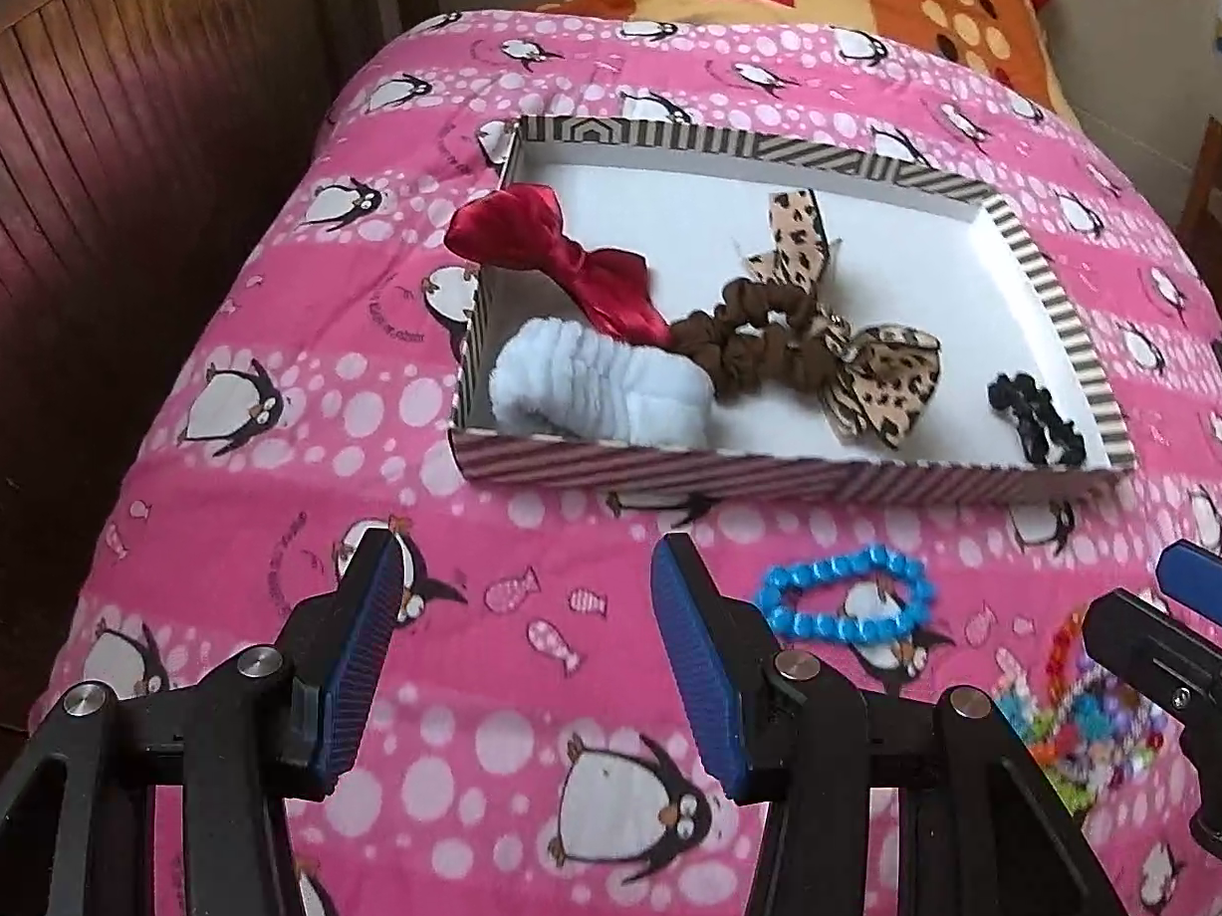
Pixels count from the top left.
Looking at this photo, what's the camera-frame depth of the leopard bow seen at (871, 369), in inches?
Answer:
about 9.1 in
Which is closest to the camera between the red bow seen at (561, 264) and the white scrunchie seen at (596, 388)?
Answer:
the white scrunchie
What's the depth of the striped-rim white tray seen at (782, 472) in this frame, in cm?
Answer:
about 20.8 cm
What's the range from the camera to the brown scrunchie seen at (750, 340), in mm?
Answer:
about 251 mm
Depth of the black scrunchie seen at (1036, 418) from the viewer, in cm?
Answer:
about 21.9 cm
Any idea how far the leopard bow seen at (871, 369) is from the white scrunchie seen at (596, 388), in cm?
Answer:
about 12.4 cm
